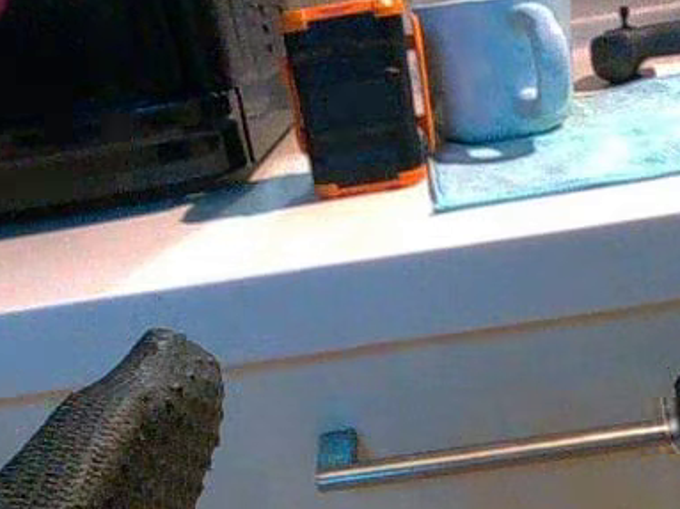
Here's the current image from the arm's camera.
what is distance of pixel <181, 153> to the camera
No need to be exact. About 40 cm.
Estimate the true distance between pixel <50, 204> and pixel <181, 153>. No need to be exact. Just about 8 cm.
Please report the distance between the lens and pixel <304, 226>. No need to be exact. The camera is 32 cm from pixel <304, 226>.
